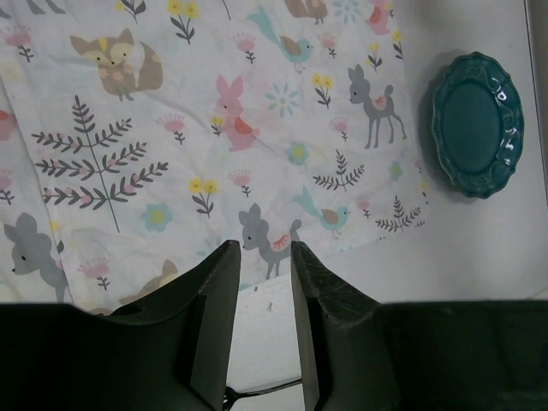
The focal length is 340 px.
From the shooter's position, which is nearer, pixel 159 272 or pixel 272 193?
pixel 159 272

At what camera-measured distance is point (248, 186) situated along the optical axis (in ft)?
1.14

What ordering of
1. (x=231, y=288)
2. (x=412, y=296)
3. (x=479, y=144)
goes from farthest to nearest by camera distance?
(x=479, y=144)
(x=412, y=296)
(x=231, y=288)

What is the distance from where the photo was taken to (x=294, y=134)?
36.8cm

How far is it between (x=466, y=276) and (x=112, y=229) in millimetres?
488

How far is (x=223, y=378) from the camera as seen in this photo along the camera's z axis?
118 mm

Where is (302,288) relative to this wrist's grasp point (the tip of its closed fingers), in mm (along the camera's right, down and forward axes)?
(13, 7, -51)

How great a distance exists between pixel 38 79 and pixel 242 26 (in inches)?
7.52

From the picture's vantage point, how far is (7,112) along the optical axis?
25.9cm

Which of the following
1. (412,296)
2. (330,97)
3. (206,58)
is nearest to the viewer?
(206,58)

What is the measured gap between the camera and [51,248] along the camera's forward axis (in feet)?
0.90

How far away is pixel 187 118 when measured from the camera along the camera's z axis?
318mm

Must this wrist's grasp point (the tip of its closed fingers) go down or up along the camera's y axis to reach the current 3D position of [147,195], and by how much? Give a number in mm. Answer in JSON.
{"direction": "up", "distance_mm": 30}

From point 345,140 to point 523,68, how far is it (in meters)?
0.39

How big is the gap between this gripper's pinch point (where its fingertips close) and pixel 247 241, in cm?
20.2

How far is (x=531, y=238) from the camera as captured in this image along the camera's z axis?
0.58m

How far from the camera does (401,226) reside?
0.44 metres

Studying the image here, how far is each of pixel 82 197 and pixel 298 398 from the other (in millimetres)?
314

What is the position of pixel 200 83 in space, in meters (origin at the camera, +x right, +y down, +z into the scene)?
(-0.073, -0.123, 0.323)

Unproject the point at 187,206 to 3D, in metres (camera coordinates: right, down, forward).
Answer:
(-0.086, -0.003, 0.321)

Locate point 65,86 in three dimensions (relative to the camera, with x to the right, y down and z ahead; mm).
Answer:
(-175, -102, 274)

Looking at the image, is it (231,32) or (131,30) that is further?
(231,32)

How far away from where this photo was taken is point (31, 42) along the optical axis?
264 mm

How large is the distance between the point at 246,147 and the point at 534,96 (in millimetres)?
540

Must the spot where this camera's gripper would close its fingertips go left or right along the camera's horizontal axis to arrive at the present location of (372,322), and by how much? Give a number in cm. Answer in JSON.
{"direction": "right", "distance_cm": 1.7}

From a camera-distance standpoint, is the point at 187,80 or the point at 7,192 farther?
the point at 187,80

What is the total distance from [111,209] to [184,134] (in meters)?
0.10
